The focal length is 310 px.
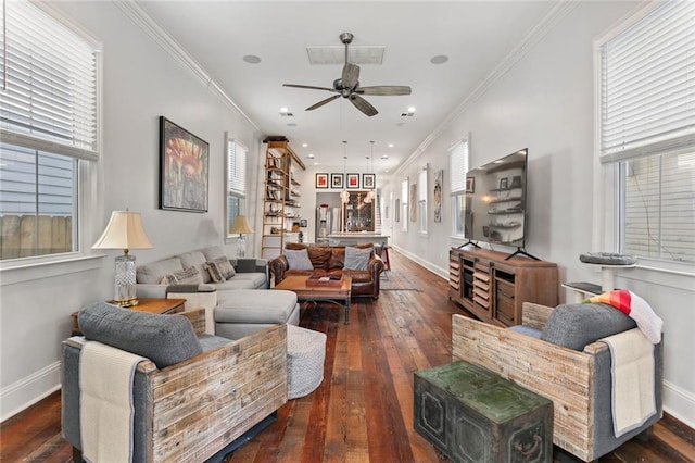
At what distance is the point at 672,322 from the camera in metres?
1.96

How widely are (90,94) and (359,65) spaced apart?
9.50 ft

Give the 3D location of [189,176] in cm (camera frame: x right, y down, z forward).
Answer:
(-212, -74, 411)

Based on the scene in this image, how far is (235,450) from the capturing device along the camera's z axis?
1.64 m

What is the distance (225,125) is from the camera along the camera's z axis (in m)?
5.29

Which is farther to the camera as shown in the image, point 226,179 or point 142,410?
point 226,179

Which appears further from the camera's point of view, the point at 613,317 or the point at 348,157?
the point at 348,157

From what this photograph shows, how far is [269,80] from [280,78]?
21cm

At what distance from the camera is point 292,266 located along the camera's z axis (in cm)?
502

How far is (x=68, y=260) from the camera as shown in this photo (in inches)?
90.6

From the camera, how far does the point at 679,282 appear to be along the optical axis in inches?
74.4

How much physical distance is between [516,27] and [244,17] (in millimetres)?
2800

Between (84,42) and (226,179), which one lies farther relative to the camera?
(226,179)

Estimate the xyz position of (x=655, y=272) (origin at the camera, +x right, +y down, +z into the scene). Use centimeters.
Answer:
(205, 27, 204)

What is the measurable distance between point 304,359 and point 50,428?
1528mm

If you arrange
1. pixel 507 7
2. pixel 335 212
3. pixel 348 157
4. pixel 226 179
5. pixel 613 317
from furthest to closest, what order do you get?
pixel 335 212 > pixel 348 157 > pixel 226 179 > pixel 507 7 > pixel 613 317

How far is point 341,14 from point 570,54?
2167 mm

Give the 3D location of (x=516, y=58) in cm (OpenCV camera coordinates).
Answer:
(201, -206, 364)

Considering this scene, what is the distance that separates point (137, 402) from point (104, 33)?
304 cm

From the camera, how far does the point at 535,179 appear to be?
134 inches

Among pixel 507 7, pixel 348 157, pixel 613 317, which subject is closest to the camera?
pixel 613 317

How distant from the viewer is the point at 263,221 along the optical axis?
7.18 meters

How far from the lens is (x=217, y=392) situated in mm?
1445
